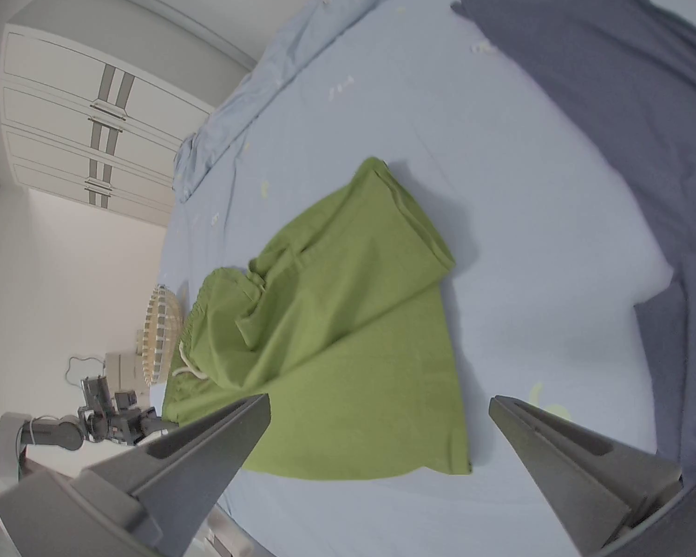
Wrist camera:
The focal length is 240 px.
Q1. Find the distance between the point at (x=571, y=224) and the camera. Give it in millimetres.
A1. Its depth is about 110mm.

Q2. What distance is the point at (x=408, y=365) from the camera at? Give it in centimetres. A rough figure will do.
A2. Close to 16cm.

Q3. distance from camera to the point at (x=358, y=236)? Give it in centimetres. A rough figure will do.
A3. The camera is 20cm from the point at (x=358, y=236).

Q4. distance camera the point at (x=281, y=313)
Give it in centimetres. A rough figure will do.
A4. 25cm.

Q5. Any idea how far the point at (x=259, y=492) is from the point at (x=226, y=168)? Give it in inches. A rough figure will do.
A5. I get 27in.

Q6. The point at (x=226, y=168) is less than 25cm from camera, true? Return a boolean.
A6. False

